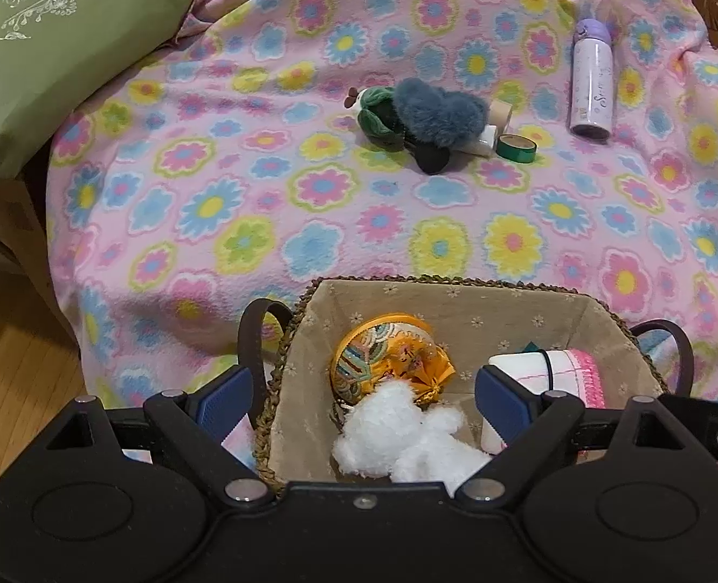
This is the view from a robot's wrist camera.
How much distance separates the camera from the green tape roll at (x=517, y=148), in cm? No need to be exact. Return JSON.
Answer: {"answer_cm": 41}
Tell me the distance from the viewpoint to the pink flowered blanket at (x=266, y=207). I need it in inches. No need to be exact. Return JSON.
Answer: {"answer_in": 13}
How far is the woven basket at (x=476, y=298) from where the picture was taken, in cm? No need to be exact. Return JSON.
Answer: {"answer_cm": 29}
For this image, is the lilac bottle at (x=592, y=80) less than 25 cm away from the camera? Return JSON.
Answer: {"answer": false}
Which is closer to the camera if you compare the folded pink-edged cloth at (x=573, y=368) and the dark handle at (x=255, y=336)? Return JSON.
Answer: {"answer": "dark handle"}
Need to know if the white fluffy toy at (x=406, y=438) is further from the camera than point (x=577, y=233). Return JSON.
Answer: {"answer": false}
